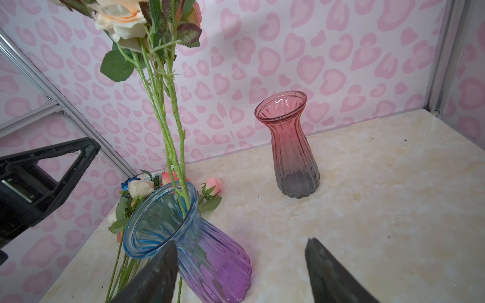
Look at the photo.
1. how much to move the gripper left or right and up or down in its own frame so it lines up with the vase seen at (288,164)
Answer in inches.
Right: 4.2 inches, down: 3.9 inches
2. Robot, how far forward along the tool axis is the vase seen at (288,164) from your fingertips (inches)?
Roughly 9.9 inches
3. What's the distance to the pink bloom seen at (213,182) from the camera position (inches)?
Roughly 20.0 inches
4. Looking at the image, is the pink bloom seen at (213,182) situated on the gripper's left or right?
Left
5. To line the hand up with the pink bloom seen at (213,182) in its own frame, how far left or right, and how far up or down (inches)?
Left: 3.1 inches, down: 8.5 inches
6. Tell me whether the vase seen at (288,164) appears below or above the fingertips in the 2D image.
Above
